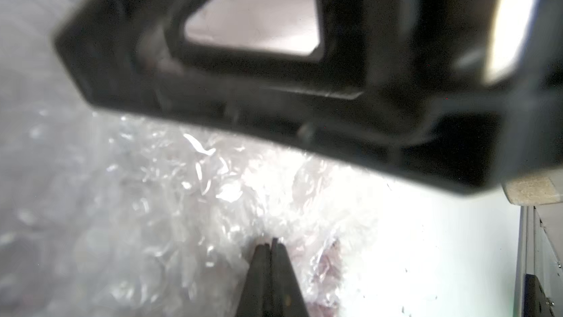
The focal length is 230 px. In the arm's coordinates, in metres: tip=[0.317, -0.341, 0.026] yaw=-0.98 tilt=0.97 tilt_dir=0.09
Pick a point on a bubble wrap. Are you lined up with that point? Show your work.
Bubble wrap: pixel (46, 216)
Spot straight below the gripper: (251, 250)
Offset right in the image ~ -0.075 m
Offset up in the image ~ 0.015 m
Image right, in the arm's axes = (cos(yaw), sin(yaw)) = (cos(-0.98), sin(-0.98)) = (0.557, -0.830)
Image up, in the arm's axes = (-sin(yaw), cos(yaw)) = (0.830, 0.557)
Move = offset right * image right + offset up * image up = -0.075 * (0.557, -0.830) + 0.015 * (0.830, 0.557) = (-0.029, 0.071) m
New position = tip + move = (0.317, -0.341) + (-0.029, 0.071) = (0.288, -0.270) m
Length of the move = sqrt((-0.029)**2 + 0.071**2) = 0.077 m
Lined up (within 0.02 m)? 0.077 >= 0.02, so no
